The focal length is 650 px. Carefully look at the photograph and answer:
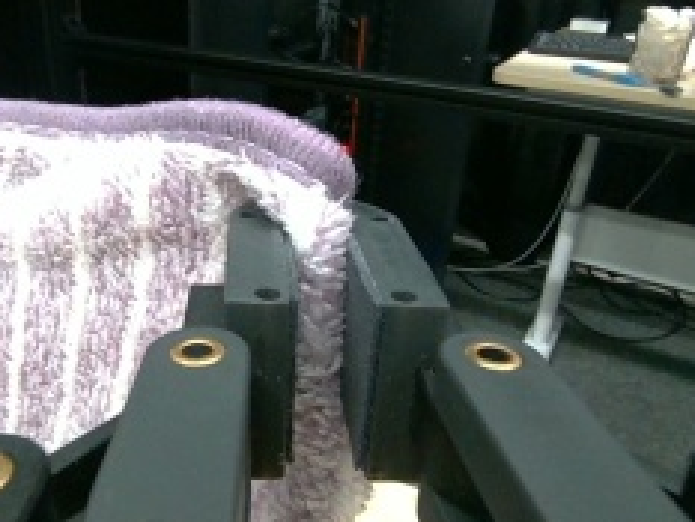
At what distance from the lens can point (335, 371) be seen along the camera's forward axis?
0.097 metres

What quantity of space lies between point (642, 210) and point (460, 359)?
184.0 centimetres

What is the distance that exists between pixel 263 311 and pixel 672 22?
1.102 metres

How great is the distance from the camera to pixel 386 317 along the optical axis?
0.263 feet

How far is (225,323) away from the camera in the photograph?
3.16 inches

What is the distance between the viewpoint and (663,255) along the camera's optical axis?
1.486 meters

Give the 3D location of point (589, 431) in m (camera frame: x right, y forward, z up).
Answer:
(0.022, 0.066, -0.016)

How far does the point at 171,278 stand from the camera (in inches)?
4.58

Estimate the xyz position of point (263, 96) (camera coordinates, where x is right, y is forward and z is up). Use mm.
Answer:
(-193, 1459, 376)

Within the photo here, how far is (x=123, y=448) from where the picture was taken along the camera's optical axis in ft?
0.181

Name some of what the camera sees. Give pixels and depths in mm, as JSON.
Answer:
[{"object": "towel", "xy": [28, 323], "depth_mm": 118}]

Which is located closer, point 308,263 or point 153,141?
point 308,263

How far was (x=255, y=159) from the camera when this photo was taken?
113mm

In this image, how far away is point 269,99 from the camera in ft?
5.051

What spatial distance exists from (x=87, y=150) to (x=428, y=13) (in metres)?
1.595

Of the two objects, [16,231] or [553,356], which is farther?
[553,356]

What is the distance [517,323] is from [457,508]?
5.761 ft

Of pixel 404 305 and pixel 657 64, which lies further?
pixel 657 64
